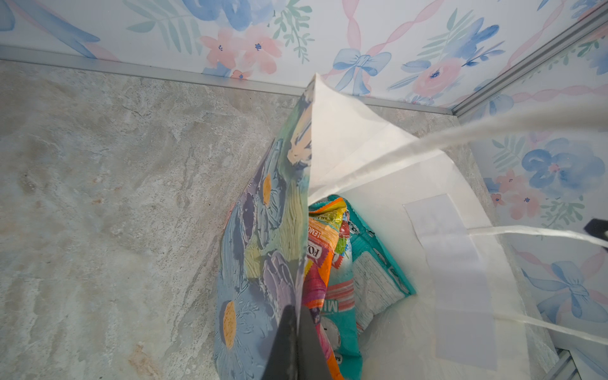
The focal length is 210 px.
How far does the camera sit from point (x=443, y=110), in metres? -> ~0.720 m.
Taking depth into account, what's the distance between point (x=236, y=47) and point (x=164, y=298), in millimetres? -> ~398 mm.
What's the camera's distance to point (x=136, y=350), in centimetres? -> ~25.4 cm.
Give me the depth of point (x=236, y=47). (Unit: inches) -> ~15.3 in.
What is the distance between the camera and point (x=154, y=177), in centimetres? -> ~31.7 cm.
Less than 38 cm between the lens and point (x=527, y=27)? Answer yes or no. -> No.
